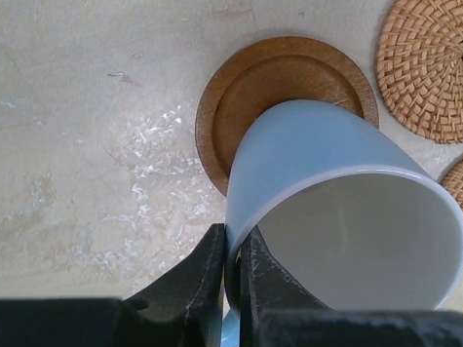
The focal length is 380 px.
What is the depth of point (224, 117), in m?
0.222
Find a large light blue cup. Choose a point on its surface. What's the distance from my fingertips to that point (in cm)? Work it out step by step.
Where the fingertips would meet: pixel (235, 230), depth: about 14.8 cm
Large light blue cup: pixel (356, 221), depth: about 18.6 cm
Forward = object depth - fingertip depth = 18.6 - 14.8 = 3.8 cm
Right of the fingertips: about 5.7 cm
Down from the fingertips: about 0.2 cm
Distance = sqrt(forward^2 + right^2 + down^2) = sqrt(3.8^2 + 5.7^2 + 0.2^2) = 6.9 cm
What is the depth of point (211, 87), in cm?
21.4
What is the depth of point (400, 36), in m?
0.216
